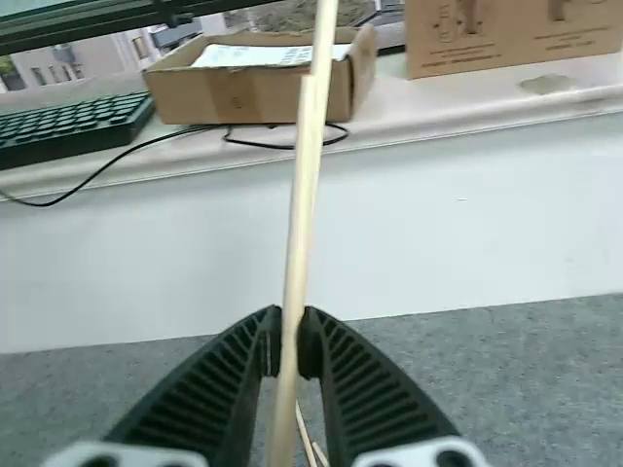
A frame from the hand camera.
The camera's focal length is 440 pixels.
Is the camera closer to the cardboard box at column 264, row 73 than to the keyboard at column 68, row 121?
Yes.
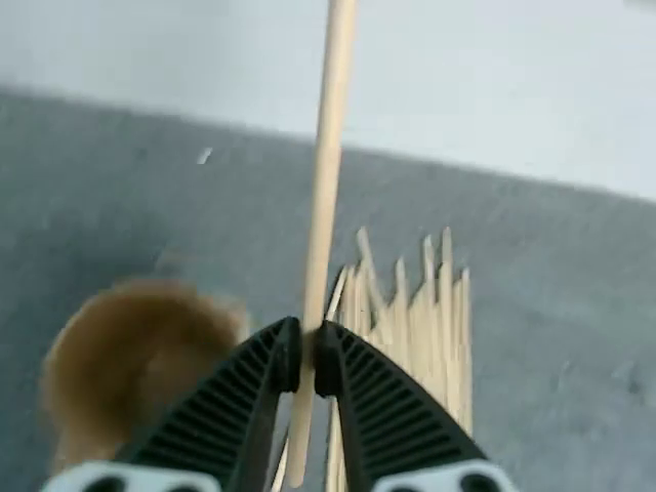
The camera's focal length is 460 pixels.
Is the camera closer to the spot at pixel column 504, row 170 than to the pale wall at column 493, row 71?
No.
